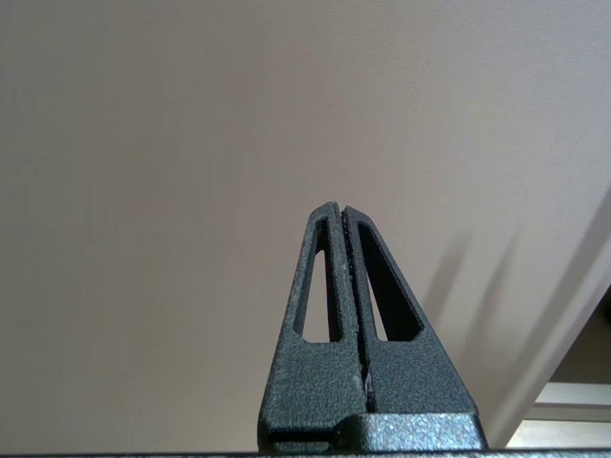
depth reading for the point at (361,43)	0.368 m.
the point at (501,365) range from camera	0.619 m.
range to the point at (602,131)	0.420 m.
